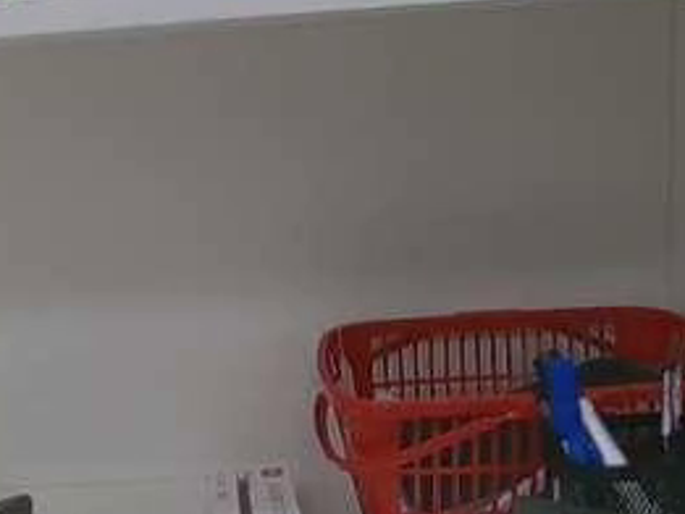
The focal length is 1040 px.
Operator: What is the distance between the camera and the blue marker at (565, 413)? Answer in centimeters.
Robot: Looks like 54.6 cm.
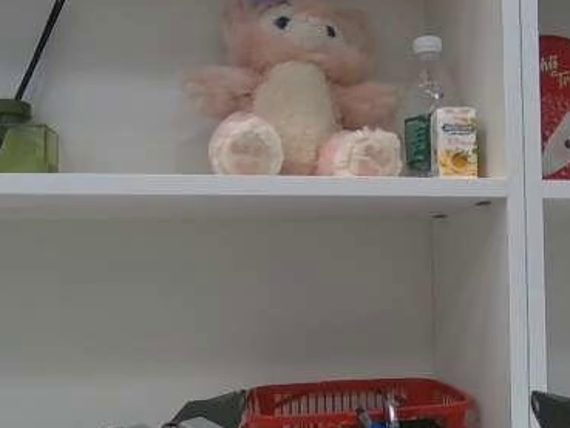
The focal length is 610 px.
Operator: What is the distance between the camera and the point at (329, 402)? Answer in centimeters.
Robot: Looks like 75.7 cm.
